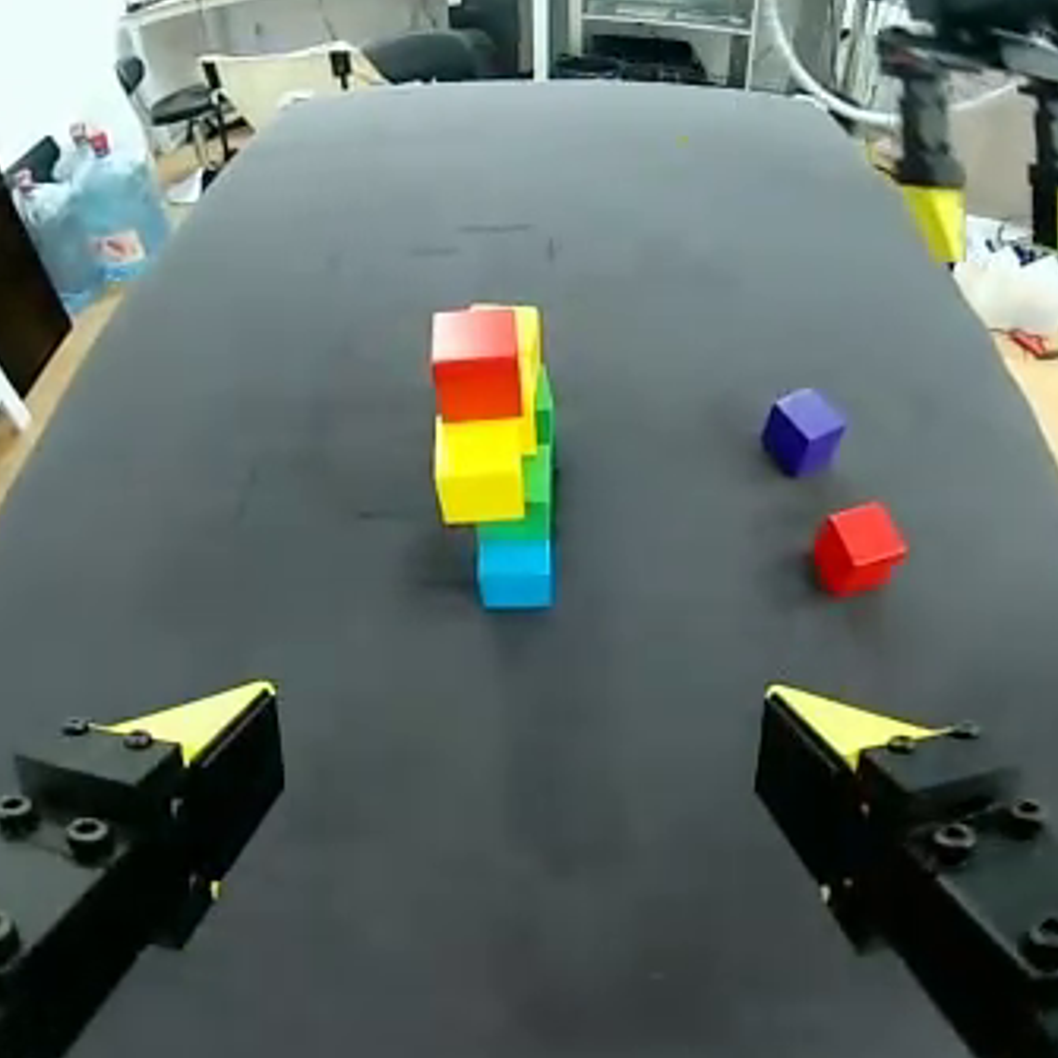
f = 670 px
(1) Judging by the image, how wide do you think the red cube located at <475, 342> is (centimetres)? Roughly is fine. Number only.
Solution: 3
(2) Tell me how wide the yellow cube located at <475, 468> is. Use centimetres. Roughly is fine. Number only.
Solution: 3
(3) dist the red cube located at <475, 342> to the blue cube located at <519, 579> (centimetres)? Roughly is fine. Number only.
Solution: 10
